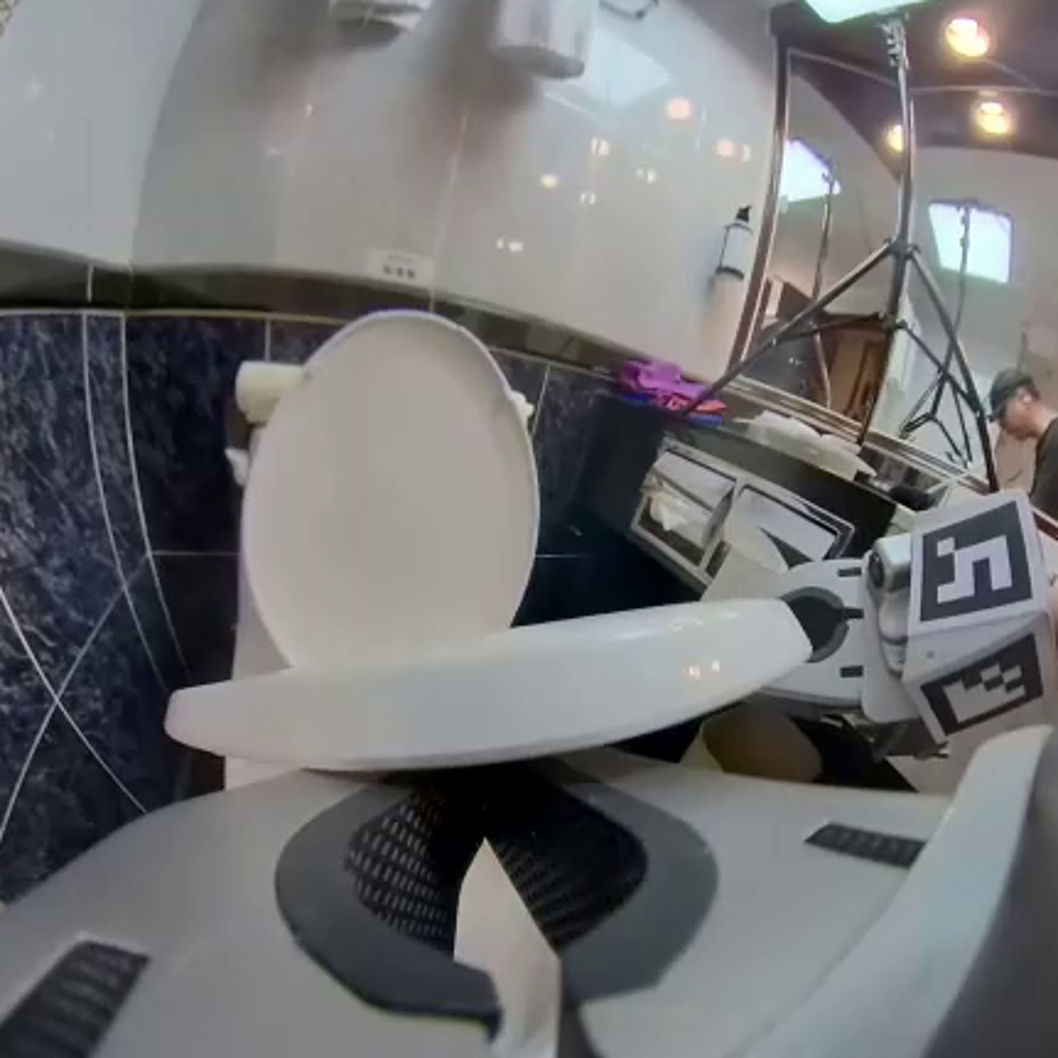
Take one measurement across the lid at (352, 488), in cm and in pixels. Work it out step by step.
True size ≈ 33.9 cm
Edges: (246, 488), (536, 488)
Size in pixels = 536 - 246 = 290 px
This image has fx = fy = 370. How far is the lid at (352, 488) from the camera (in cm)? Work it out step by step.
Distance from the camera = focal length * true size / size in pixels = 370 * 33.9 / 290 = 43.3 cm
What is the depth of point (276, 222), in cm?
38.7
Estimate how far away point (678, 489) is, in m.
0.523
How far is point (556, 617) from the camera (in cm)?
96.0
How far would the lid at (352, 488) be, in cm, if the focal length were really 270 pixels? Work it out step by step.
Distance from the camera = focal length * true size / size in pixels = 270 * 33.9 / 290 = 31.6 cm
